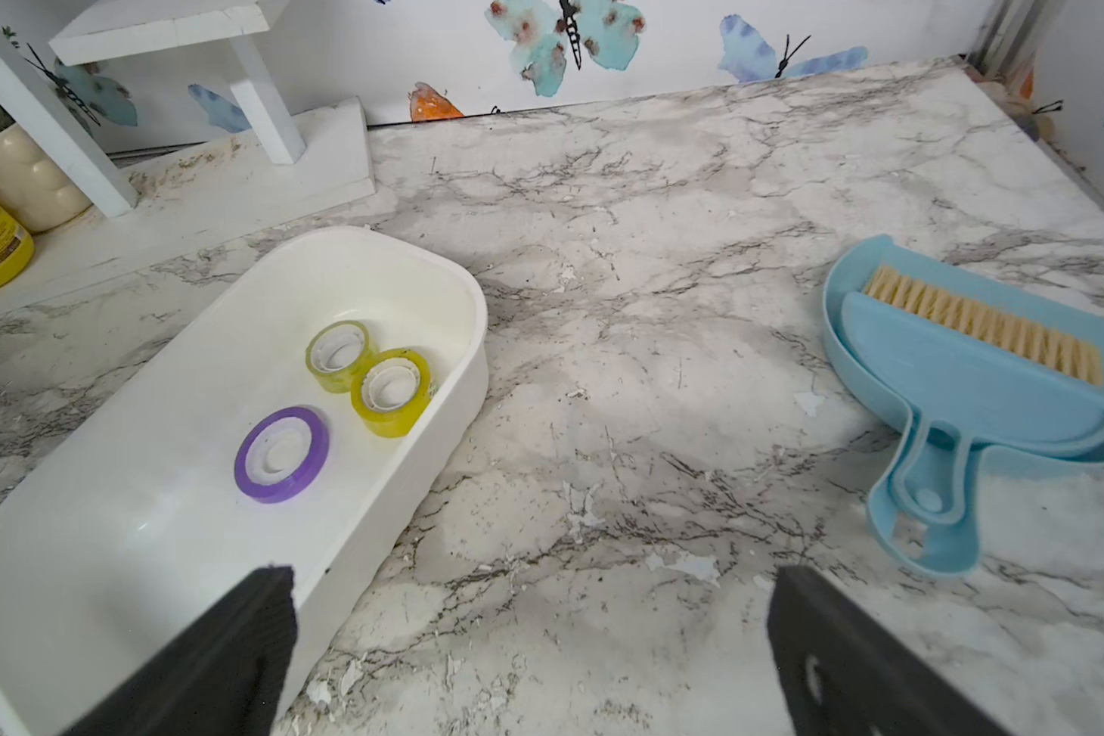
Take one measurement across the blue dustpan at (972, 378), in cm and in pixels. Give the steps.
Actual size ≈ 14.5 cm
Endpoints: (878, 237), (1038, 476)
Apparent size = sqrt((1038 - 878)^2 + (476 - 237)^2) = 288 px
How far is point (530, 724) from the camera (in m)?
0.209
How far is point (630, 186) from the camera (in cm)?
40.0
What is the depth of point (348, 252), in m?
0.319
